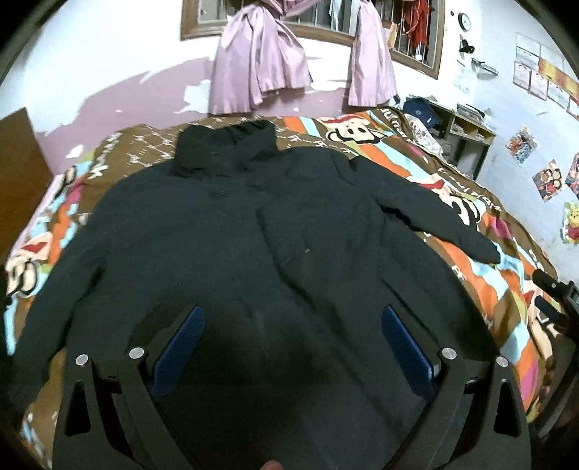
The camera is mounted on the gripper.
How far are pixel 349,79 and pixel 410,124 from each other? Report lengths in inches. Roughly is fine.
17

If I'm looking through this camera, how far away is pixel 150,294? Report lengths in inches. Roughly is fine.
7

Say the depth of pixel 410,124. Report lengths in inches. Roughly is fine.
37

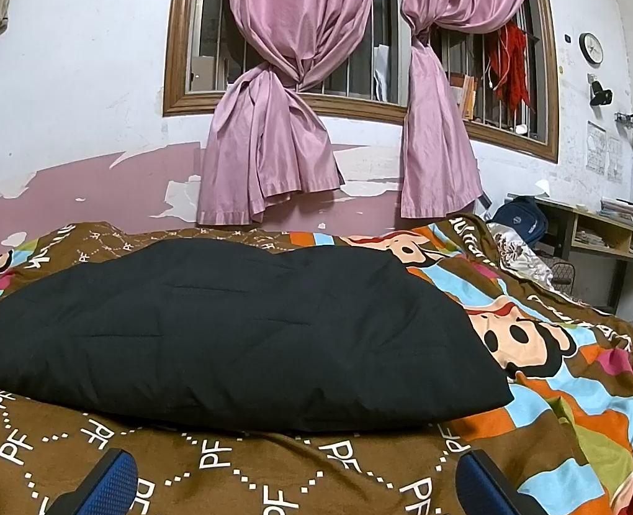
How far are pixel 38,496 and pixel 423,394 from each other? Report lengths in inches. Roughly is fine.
11

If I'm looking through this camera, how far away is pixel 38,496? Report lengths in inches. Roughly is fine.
6

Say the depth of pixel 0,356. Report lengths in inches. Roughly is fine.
10

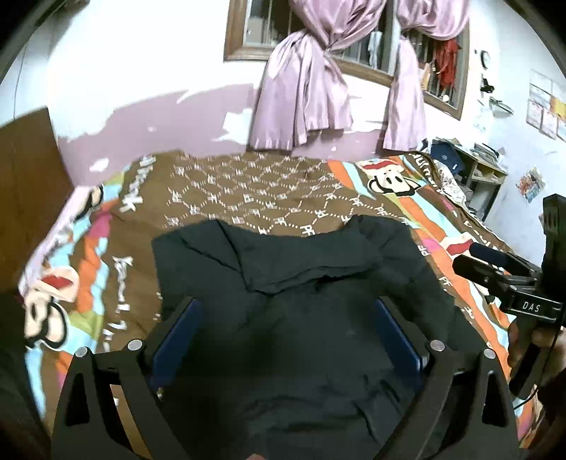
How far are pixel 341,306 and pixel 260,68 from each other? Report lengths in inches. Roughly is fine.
36

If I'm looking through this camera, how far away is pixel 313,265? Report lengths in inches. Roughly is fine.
12

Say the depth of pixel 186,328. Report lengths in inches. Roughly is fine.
4

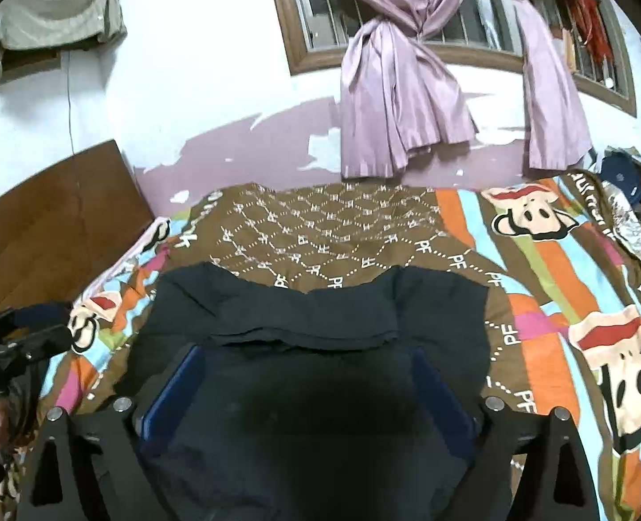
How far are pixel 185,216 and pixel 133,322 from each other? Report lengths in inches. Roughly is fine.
17

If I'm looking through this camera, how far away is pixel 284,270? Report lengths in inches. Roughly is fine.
21

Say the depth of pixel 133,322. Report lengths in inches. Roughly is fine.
20

